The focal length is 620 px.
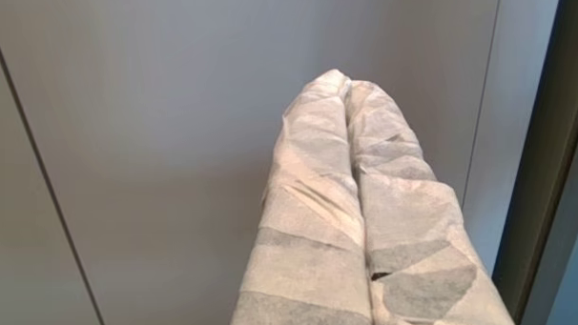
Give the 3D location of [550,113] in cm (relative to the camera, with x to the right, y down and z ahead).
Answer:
(30.8, -5.8, 72.3)

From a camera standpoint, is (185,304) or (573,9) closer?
(573,9)

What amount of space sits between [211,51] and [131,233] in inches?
9.61

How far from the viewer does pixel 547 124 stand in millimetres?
736

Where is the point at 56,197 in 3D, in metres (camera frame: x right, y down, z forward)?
(-0.232, 0.034, 0.620)

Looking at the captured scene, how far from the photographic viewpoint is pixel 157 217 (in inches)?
26.54

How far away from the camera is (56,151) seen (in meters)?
0.579

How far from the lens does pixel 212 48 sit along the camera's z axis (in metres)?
0.544

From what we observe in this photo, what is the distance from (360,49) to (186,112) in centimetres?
17.7

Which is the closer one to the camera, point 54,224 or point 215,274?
point 54,224

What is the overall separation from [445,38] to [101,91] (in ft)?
1.094

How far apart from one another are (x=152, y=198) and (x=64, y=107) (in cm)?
14.7

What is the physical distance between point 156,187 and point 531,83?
42.6cm

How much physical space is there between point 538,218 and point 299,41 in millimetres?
439

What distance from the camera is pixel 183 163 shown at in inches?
24.79

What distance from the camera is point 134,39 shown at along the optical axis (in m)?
0.520

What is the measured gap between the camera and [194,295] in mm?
783

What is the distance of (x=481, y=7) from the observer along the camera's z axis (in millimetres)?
595

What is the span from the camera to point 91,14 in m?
0.494

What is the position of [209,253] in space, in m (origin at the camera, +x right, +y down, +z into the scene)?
(-0.094, 0.105, 0.734)

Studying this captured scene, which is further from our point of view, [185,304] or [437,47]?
[185,304]
